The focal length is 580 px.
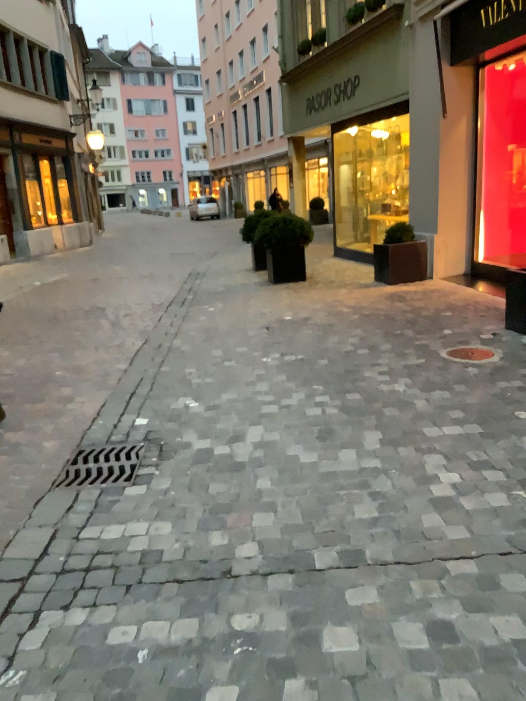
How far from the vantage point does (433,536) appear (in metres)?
2.15

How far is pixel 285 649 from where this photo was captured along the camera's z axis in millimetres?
1673

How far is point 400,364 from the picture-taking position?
4.21m

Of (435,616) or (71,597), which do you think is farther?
(71,597)

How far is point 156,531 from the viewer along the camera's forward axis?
92.0 inches

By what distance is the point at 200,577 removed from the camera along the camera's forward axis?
2.03 m

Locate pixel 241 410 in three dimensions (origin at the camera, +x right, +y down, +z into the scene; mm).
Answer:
(-127, 416, 3551)

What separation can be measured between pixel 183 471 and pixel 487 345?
2.70 metres

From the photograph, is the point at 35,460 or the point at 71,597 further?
the point at 35,460

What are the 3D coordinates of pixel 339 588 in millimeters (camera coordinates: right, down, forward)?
(256, 808, 1907)

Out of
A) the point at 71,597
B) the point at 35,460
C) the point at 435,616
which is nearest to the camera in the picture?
the point at 435,616

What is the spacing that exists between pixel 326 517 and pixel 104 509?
97 cm

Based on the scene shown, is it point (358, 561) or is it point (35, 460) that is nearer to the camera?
point (358, 561)

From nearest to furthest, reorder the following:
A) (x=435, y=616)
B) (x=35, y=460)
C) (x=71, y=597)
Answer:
1. (x=435, y=616)
2. (x=71, y=597)
3. (x=35, y=460)

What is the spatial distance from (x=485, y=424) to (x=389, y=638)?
165cm

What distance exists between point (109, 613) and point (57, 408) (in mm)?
2121

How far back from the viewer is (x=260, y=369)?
171 inches

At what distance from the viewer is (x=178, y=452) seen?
306cm

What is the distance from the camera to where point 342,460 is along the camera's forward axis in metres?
2.81

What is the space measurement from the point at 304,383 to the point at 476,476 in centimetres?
160

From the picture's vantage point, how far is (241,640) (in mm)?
1717

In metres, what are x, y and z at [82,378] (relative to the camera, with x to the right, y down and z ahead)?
(-1.35, 0.26, 4.35)

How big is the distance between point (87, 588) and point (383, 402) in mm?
2065
